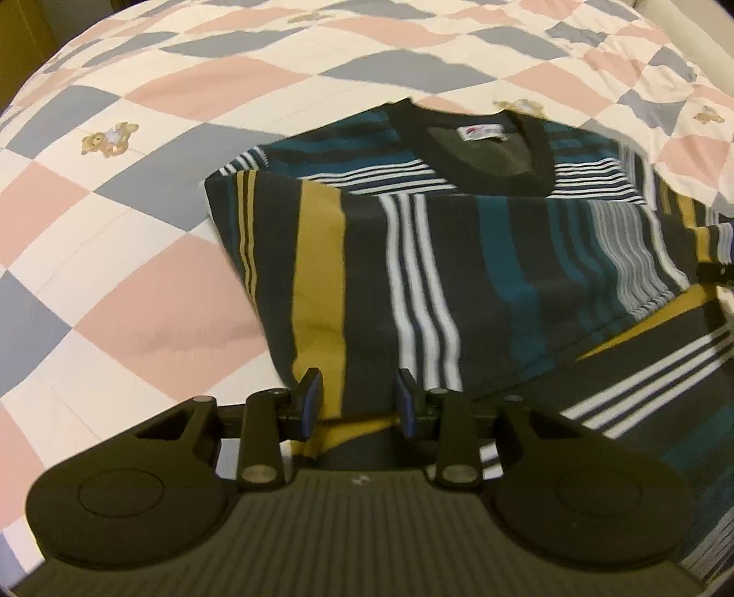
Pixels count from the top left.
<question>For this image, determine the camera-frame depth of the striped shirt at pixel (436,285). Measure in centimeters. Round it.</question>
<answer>Approximately 23cm.</answer>
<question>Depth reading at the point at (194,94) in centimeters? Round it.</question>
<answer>Approximately 31cm.</answer>
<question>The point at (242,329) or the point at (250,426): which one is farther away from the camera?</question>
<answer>The point at (242,329).</answer>
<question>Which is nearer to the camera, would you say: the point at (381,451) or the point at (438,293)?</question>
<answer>The point at (381,451).</answer>
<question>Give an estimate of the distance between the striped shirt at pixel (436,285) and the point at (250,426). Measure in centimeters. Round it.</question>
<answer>Approximately 17cm.</answer>
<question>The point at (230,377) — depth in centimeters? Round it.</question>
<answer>Approximately 21cm.</answer>
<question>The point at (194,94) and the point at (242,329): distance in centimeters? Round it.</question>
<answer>Approximately 29cm.</answer>
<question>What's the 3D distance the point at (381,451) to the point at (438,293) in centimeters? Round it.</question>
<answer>Approximately 11cm.</answer>
